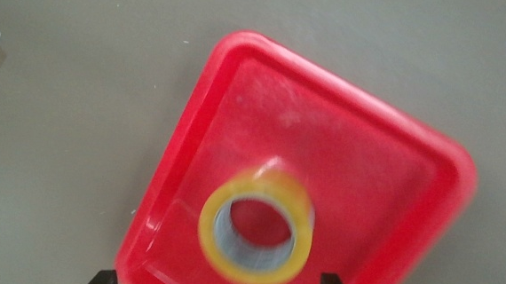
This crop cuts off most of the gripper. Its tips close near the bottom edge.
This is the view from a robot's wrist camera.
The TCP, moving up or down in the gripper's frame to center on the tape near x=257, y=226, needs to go 4cm down.
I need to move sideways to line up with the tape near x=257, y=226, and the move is 3cm to the right.
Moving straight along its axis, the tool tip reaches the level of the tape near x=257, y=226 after 22cm.
